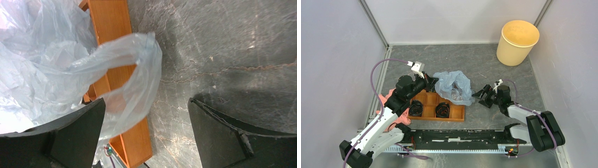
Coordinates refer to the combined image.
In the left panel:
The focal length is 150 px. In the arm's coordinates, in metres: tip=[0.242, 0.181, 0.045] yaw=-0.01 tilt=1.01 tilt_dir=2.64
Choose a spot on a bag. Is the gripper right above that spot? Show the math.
Bag: pixel (139, 63)
Spot straight below the gripper: (174, 90)
Error right in the picture ~ -0.024 m
Error up in the picture ~ 0.031 m
Picture right, in the arm's axes = (cos(yaw), sin(yaw)) = (cos(-0.01), sin(-0.01)) = (1.000, -0.010)
Picture up, in the arm's axes = (-sin(yaw), cos(yaw)) = (0.010, 1.000)
Move = error right * picture right + error up * picture up = -0.024 * (1.000, -0.010) + 0.031 * (0.010, 1.000) = (-0.024, 0.031) m
Goal = tip + move = (0.242, 0.181) + (-0.024, 0.031) = (0.218, 0.212) m
Length of the move = sqrt((-0.024)**2 + 0.031**2) = 0.039 m
Lined up (within 0.02 m)? 0.039 >= 0.02, so no
